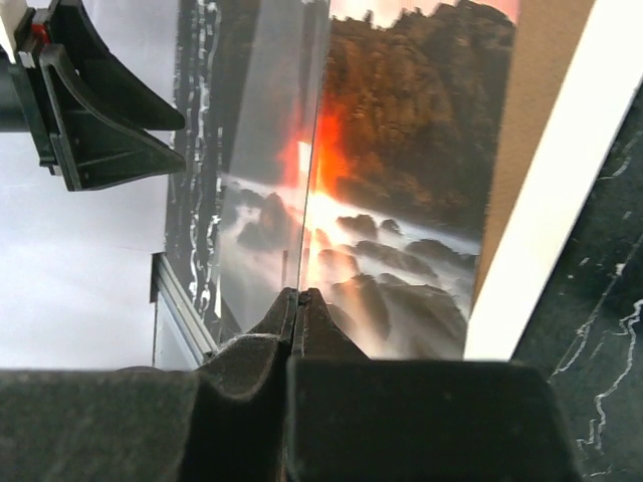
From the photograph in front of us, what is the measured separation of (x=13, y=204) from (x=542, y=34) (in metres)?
0.568

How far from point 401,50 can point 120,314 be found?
60.7 cm

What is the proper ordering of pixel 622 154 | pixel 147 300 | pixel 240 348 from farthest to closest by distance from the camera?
pixel 147 300 > pixel 622 154 > pixel 240 348

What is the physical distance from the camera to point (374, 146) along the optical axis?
256 mm

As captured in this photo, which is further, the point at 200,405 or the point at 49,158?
the point at 49,158

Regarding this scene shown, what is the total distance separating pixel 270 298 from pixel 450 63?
0.240 m

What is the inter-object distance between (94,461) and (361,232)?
24.8cm

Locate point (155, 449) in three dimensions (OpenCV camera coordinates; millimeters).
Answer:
(-11, 14, 29)

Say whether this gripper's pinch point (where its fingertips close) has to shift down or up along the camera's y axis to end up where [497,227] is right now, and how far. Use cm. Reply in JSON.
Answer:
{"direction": "up", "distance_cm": 2.5}

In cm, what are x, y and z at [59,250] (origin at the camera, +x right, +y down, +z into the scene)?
(-34.5, 1.3, 57.0)

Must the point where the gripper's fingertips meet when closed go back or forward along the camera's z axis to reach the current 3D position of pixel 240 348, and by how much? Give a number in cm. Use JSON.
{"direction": "back", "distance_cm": 6.0}

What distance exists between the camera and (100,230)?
1.931 feet

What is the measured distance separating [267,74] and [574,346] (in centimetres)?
28.4

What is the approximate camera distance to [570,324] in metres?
0.176

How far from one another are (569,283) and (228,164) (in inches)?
12.77

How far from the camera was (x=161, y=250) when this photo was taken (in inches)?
25.75

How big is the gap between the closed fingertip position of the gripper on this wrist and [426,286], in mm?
105

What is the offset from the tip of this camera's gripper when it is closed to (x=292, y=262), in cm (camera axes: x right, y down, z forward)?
(-1.4, -0.2, 19.3)

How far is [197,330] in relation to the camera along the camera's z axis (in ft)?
1.813

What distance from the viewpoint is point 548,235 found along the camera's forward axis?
0.177 meters

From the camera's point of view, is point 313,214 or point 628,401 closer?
point 628,401

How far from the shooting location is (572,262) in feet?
0.570

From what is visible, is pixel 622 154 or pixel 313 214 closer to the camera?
pixel 622 154

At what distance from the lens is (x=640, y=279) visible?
6.11 inches

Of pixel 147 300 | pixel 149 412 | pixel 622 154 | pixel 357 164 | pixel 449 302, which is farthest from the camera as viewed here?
pixel 147 300

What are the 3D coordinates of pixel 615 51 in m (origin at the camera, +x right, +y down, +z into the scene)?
(0.103, -0.067, 0.152)

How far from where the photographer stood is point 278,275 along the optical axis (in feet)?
1.187
